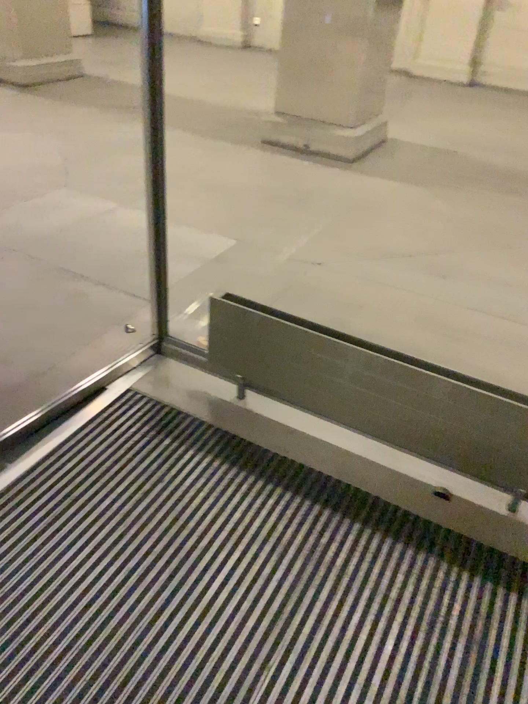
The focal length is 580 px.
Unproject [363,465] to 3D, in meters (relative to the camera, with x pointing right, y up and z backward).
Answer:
(0.33, -0.40, -1.93)

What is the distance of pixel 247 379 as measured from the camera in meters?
2.15

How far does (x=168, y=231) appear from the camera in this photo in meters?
3.34

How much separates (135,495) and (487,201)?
11.5 feet

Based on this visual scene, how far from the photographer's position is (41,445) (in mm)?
1890

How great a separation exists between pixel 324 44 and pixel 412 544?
13.0ft

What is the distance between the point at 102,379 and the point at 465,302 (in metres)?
1.81

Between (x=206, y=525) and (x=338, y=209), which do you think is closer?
(x=206, y=525)

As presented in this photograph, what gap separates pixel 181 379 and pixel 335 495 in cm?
76

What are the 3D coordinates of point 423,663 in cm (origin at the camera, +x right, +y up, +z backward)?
(39, -77, -140)

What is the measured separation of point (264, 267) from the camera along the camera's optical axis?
3.09m

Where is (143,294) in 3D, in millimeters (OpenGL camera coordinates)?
(-570, 238, -2766)

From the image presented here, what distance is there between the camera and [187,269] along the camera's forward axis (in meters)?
2.99

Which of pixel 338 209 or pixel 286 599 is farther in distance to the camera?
pixel 338 209

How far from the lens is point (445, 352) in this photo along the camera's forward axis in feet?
8.28

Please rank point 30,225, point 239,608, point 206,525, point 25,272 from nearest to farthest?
point 239,608 → point 206,525 → point 25,272 → point 30,225

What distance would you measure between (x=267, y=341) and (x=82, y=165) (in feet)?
9.52

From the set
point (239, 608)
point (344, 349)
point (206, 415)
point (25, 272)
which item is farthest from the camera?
point (25, 272)

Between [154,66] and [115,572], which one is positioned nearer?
[115,572]

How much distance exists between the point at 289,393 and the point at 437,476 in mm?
567

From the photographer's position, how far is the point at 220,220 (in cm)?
354

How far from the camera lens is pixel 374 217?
378 cm

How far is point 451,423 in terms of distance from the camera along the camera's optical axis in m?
1.75
